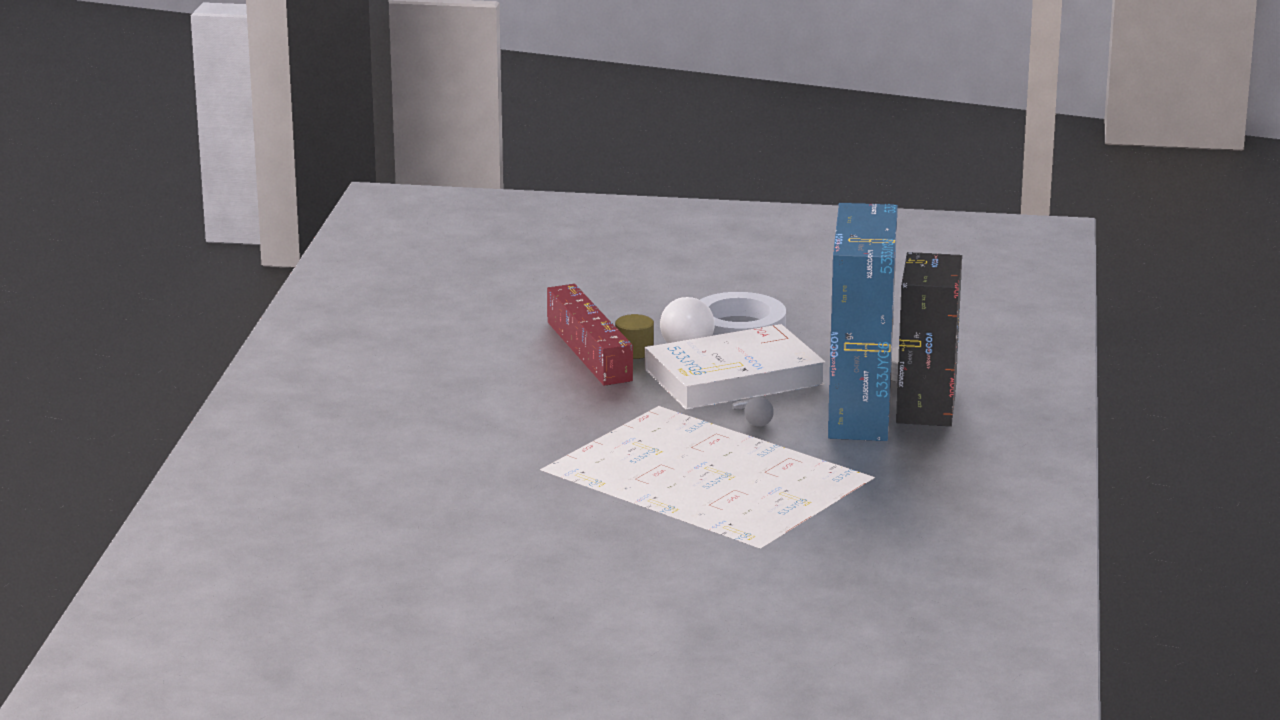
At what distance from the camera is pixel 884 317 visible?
3.129 metres

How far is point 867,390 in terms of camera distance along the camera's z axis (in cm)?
316.7

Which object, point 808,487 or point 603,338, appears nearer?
point 808,487

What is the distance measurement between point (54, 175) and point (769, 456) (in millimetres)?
3214

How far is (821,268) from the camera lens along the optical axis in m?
3.656

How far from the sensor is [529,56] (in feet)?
22.157

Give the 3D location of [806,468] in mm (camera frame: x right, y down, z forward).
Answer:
(181, 118, 3127)

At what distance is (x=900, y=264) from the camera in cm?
366.8

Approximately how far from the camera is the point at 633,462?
3141mm

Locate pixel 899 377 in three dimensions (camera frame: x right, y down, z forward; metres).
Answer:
(0.290, 0.020, 3.209)

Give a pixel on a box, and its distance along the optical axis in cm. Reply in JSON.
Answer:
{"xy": [928, 338], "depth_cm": 318.5}

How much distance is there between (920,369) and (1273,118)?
322.8 centimetres

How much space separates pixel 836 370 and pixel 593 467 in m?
0.289

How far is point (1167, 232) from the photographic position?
571.3 cm

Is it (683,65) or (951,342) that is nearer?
(951,342)

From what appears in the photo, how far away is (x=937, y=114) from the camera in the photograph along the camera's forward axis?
636.9cm

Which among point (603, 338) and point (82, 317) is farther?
point (82, 317)

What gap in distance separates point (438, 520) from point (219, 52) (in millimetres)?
2664
